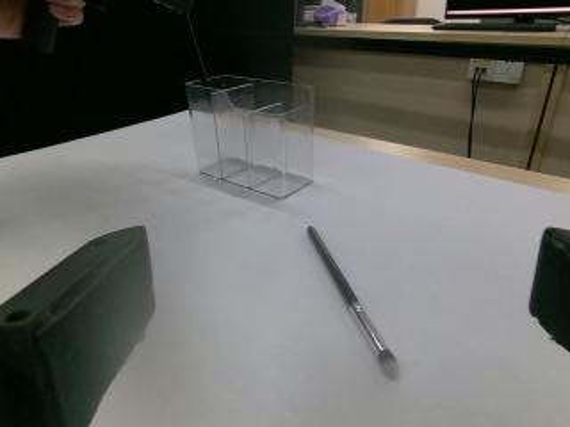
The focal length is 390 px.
Which is at a greater distance from the camera, pixel (x=157, y=219) or pixel (x=497, y=162)? Use a full sentence.
Of the two, pixel (x=157, y=219) and pixel (x=497, y=162), the farther is pixel (x=497, y=162).
the camera and pixel (x=371, y=118) more than 81 centimeters apart? True or false?
true
Please tell me the depth of pixel (x=43, y=168) as seen from the camera. Answer in cm. Use a full sentence.
Pixel (x=43, y=168) appears at a camera distance of 48.6 centimeters.
how far is pixel (x=157, y=219) from pixel (x=465, y=342) in real life
Answer in cm. Use a full sentence.
The actual distance between pixel (x=465, y=342) and pixel (x=157, y=219) is close to 27.0 centimeters.
Compute the depth of pixel (x=465, y=342) in camera coordinates. Answer in cm. Use a full sentence.
Pixel (x=465, y=342) is at a depth of 21.5 centimeters.
Distance of pixel (x=371, y=118) relative to pixel (x=497, y=162) in cm? Use a full sentence.
The distance separating pixel (x=497, y=162) and pixel (x=371, y=118) is roughly 53.2 centimeters.
